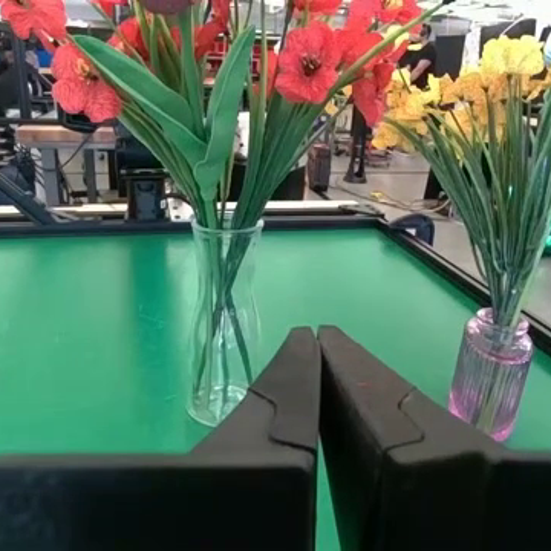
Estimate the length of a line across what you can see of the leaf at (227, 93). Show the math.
Real span ~ 8.5 cm
Endpoints: (205, 196), (240, 33)
Apparent span = sqrt((240 - 205)**2 + (196 - 33)**2) = 167 px
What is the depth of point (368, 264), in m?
0.656
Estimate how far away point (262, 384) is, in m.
0.076
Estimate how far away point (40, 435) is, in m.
0.332
